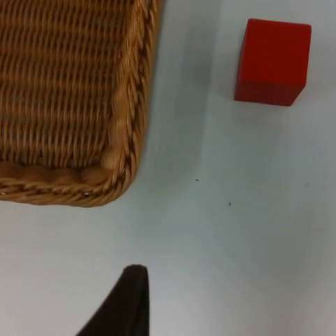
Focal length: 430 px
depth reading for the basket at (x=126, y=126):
31.4 cm
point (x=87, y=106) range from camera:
37.7 cm
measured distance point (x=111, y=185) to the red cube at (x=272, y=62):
15.5 cm
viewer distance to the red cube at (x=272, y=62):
33.1 cm
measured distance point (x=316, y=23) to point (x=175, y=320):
28.5 cm
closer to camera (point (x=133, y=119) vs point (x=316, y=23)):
point (x=133, y=119)
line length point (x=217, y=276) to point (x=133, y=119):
14.4 cm
